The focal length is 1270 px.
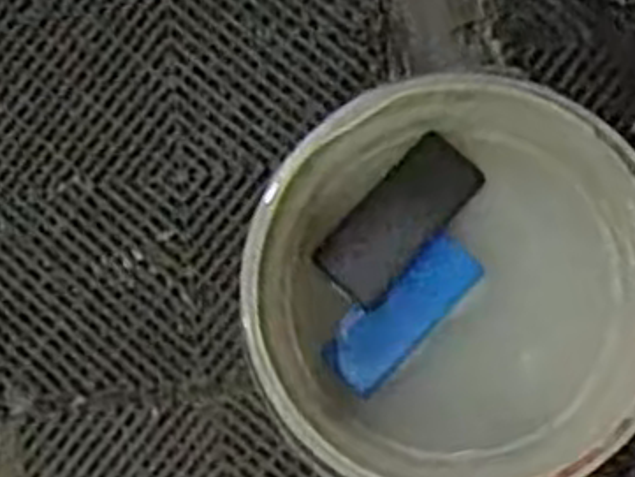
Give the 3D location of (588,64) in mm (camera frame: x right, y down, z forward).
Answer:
(246, -159, 1200)

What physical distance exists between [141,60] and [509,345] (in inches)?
18.20

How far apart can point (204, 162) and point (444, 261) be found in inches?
11.54

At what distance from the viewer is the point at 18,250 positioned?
48.68 inches

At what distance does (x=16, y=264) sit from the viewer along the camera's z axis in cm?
123.6

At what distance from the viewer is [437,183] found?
1054 millimetres

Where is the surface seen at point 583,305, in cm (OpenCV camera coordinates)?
(21.1, 5.4, 103.6)

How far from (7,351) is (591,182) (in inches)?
22.67

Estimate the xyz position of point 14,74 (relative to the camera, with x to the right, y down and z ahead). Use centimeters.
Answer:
(-30.2, -16.4, 125.2)

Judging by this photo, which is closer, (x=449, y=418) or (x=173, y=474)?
(x=449, y=418)

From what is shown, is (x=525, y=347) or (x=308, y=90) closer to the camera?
(x=525, y=347)

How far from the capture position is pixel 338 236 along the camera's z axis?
3.427 feet

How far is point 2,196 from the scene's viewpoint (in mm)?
1248

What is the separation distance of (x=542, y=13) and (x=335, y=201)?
0.32 meters

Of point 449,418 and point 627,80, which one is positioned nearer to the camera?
point 449,418

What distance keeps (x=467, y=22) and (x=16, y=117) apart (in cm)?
44.9

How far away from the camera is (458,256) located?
1.05 meters

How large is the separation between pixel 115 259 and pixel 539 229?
427mm

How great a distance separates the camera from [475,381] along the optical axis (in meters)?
1.03

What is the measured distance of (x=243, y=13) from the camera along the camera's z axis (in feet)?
4.00

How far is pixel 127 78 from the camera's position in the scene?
1.24m
